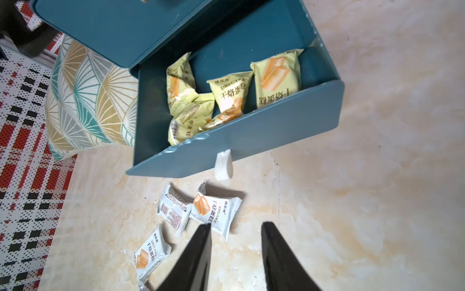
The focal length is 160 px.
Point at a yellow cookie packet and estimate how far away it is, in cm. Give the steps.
Pixel: (180, 77)
Opposite edges: (166, 86), (194, 83)
Apparent size = sqrt((194 - 166)**2 + (86 - 83)**2) = 28 px
Physical size ~ 3.8 cm
Depth = focal length * physical size / apparent size = 160 * 3.8 / 28 = 21.7 cm
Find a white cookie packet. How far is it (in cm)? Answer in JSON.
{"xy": [213, 210], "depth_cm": 24.1}
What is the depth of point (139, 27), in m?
0.154
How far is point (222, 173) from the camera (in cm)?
13.4
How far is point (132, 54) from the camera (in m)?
0.177
